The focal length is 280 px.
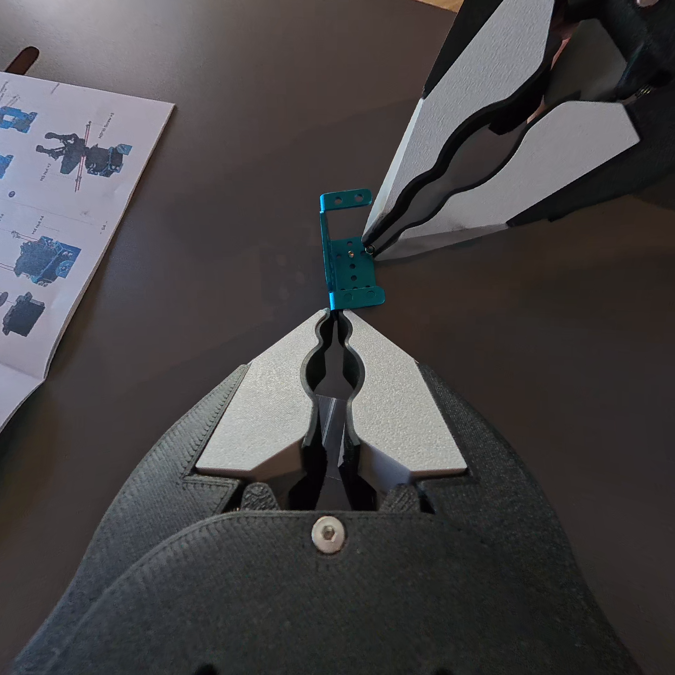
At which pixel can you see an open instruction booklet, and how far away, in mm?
(55, 219), 200 mm

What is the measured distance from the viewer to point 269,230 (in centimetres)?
18.1

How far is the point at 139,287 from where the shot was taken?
18.3 cm

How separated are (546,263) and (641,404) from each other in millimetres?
83

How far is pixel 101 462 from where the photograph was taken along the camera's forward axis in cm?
16.4

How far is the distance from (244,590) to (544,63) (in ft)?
0.537

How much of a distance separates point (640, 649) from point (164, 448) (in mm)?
211

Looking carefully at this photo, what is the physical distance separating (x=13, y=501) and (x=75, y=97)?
28.8cm

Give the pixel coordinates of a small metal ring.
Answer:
[370, 250]

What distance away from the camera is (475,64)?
0.103 m

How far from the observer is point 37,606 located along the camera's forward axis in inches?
6.04

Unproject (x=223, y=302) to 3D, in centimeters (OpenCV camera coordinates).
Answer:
(-7.0, -2.2, 17.5)

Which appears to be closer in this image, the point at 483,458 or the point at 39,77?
the point at 483,458

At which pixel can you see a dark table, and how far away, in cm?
(219, 255), 18.1 cm

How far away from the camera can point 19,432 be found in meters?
0.173

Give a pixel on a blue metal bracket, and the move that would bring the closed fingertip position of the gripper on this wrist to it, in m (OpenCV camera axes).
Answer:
(348, 252), offset (0.007, -0.035, 0.010)

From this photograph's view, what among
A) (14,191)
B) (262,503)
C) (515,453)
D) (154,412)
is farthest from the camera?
(14,191)

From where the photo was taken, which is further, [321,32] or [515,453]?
[321,32]

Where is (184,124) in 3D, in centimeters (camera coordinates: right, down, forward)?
(-11.0, -15.3, 20.3)

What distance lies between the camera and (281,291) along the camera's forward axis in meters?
0.172

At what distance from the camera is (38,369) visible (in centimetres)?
17.8
